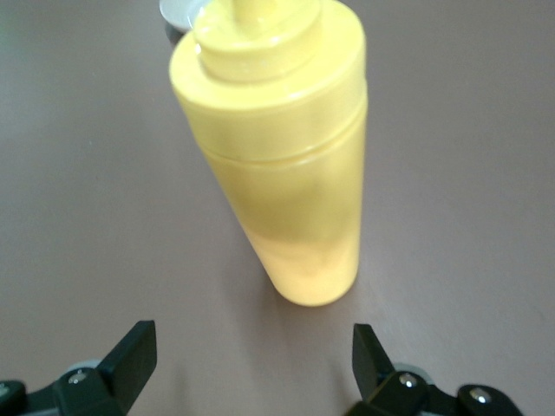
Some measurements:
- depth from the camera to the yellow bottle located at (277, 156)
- 10.0 cm
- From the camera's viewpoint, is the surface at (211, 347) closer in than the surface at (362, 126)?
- no
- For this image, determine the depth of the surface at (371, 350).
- 12.3 cm
